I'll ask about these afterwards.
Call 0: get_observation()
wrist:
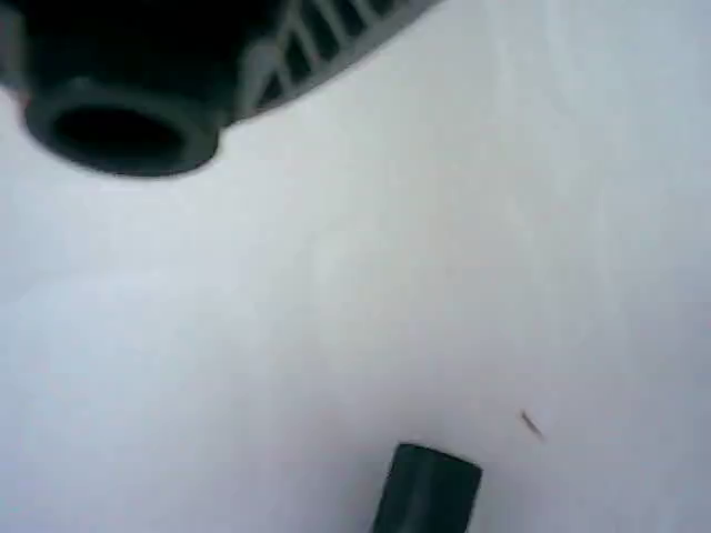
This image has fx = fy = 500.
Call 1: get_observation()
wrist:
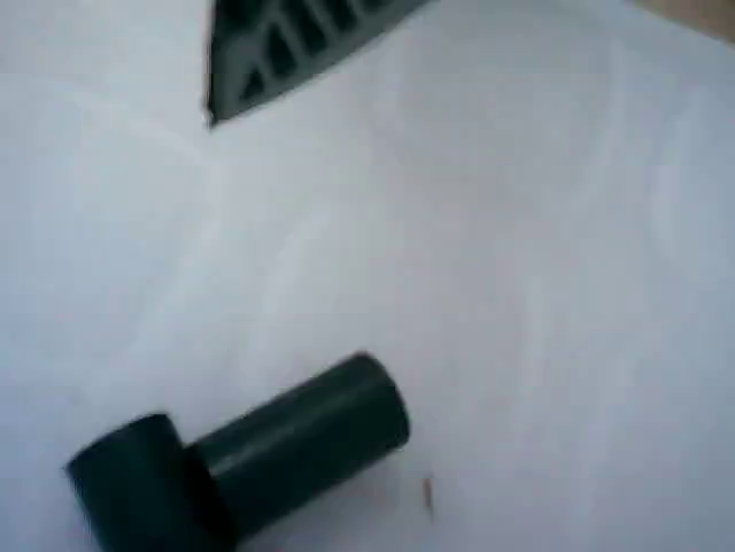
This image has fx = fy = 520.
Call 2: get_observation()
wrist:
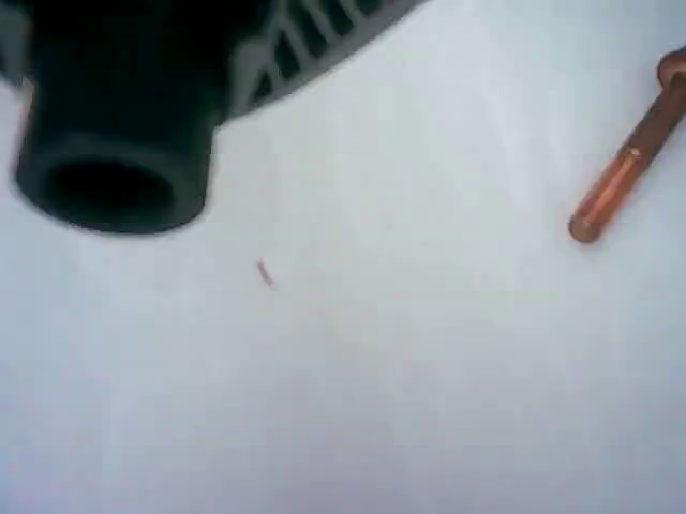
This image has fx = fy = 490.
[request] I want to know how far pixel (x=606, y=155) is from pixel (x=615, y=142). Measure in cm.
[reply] 0.7 cm
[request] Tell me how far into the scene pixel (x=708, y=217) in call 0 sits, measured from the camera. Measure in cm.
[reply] 20.9 cm
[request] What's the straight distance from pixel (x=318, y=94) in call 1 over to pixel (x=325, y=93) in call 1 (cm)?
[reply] 0.3 cm
